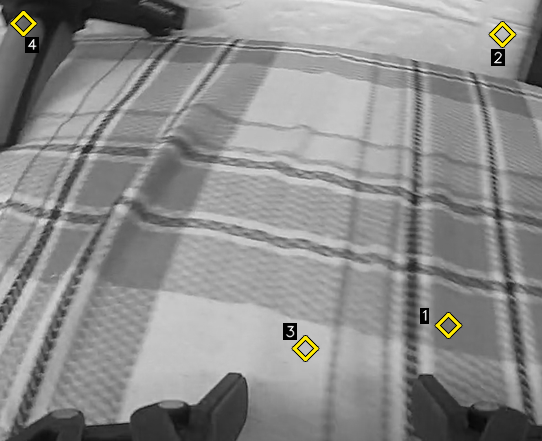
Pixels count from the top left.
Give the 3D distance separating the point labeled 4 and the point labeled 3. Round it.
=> 28 cm
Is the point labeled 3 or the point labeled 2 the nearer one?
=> the point labeled 3
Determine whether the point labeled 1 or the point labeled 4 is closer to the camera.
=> the point labeled 1
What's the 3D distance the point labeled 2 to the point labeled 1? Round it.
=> 29 cm
